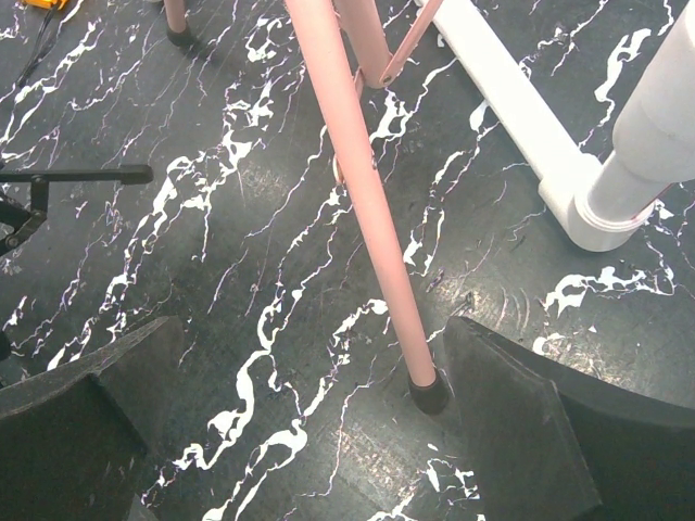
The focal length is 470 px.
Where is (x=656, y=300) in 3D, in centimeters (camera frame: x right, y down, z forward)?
(16.4, 2.1, 25.9)

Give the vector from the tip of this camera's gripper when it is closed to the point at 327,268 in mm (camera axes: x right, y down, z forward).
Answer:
(-2, -15, 164)

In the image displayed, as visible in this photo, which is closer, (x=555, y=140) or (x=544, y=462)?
(x=544, y=462)

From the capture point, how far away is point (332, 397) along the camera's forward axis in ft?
0.955

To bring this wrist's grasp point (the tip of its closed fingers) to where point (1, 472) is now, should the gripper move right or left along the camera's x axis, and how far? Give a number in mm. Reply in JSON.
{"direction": "left", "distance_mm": 37}

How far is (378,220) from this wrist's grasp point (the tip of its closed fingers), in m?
0.056

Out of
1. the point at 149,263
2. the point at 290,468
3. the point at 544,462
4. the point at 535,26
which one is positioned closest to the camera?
the point at 544,462

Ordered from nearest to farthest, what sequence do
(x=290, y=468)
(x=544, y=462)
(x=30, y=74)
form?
(x=544, y=462) < (x=290, y=468) < (x=30, y=74)

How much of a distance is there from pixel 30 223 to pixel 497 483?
0.325 metres

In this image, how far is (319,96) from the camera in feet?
0.509

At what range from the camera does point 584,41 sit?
0.994 ft

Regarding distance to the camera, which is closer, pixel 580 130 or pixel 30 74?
pixel 580 130

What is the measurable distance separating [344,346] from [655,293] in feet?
0.570

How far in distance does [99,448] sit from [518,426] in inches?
3.33

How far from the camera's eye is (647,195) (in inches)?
7.41

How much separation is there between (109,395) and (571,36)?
33.2 cm

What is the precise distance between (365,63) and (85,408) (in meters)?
0.249

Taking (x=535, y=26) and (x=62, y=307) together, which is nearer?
(x=535, y=26)

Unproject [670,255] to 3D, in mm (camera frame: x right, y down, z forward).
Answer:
(173, -3, 262)

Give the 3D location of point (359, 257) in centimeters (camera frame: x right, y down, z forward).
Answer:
(0.7, -0.2, 30.8)

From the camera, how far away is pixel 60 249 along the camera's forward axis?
0.379 m

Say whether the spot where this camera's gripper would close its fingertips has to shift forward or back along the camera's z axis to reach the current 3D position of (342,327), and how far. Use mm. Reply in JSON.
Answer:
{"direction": "forward", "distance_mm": 151}

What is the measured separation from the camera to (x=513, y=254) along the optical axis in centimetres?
28.3

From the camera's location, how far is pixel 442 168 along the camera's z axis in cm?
30.8

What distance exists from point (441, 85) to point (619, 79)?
0.344 feet

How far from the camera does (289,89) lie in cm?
35.4

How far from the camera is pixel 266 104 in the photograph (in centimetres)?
35.6
